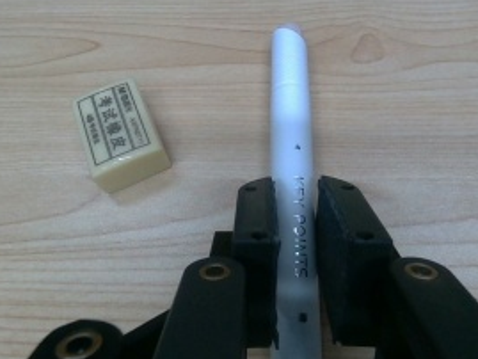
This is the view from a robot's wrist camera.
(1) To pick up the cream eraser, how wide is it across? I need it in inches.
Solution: 0.8 inches
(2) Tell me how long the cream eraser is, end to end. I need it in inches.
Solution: 1.3 inches
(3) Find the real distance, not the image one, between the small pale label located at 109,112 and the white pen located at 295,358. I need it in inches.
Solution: 3.6 inches
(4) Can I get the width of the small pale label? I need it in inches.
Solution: 0.7 inches
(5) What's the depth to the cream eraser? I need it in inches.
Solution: 4.6 inches
